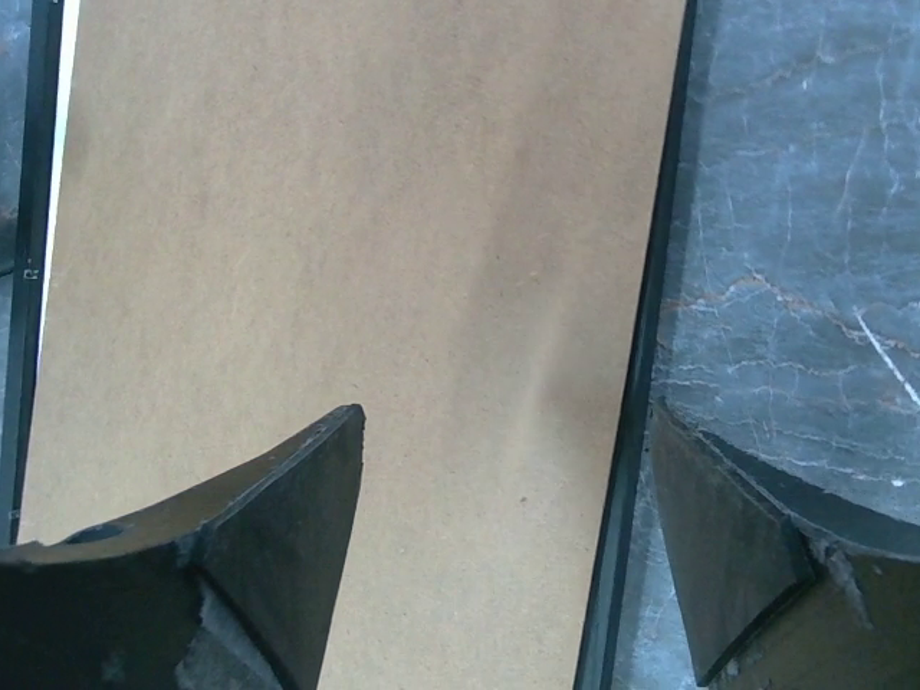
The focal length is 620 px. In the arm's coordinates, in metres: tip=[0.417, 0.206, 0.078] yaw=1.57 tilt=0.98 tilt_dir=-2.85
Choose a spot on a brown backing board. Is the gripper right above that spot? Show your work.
Brown backing board: at (360, 171)
Where the gripper would land: (583, 403)
Gap right in the image: about -0.093 m
Gap up in the image: about 0.091 m
Image right, in the arm's axes = (cos(yaw), sin(yaw)) = (cos(1.57), sin(1.57)) = (0.001, 1.000)
Image up, in the arm's axes = (-sin(yaw), cos(yaw)) = (-1.000, 0.001)
Move = gap right * image right + gap up * image up = -0.093 * (0.001, 1.000) + 0.091 * (-1.000, 0.001) = (-0.091, -0.093) m
New position = tip + move = (0.417, 0.206) + (-0.091, -0.093) = (0.326, 0.113) m
Length of the move = sqrt((-0.091)^2 + (-0.093)^2) = 0.130 m
Lined up (within 0.02 m)? 0.130 >= 0.02, so no
